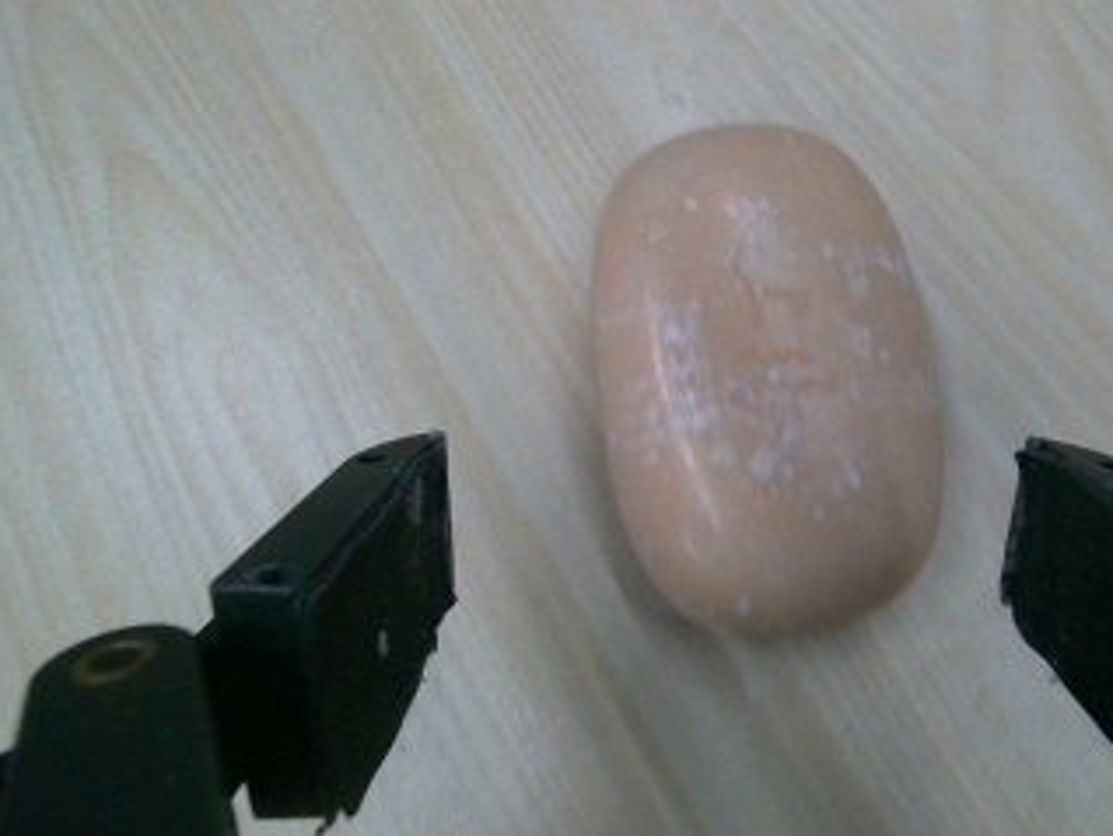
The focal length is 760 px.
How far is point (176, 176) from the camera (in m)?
0.159
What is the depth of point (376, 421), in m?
0.149
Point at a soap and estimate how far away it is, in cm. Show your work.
Location: (764, 372)
Opposite edges: (724, 129), (808, 629)
Size in the image = √((808 - 724)² + (629 - 129)²) = 507 px
Real size ≈ 8.9 cm
Depth = focal length · real size / size in the image = 760 · 8.9 / 507 = 13.3 cm
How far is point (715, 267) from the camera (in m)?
0.129
